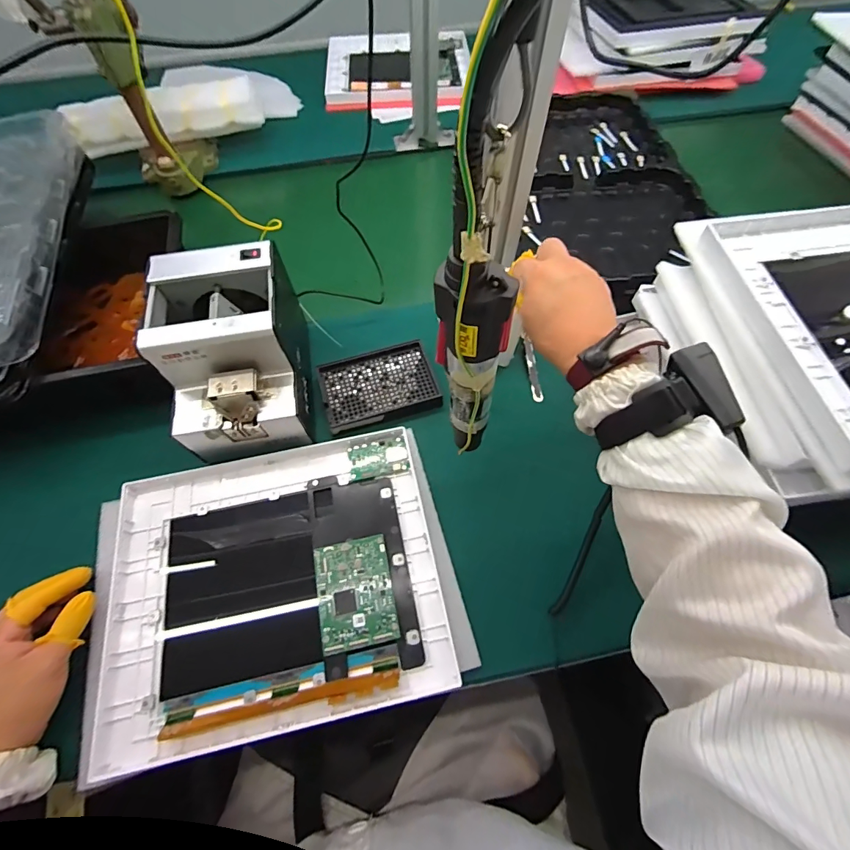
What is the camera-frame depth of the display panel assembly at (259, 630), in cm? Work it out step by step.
Edges: (79, 755), (477, 645)
True size across the view ~ 41.2 cm
Size in the image = sqrt((477 - 79)**2 + (755 - 645)**2) = 413 px
Focal length ~ 410 px
Depth = focal length * true size / size in the image = 410 * 41.2 / 413 = 40.9 cm
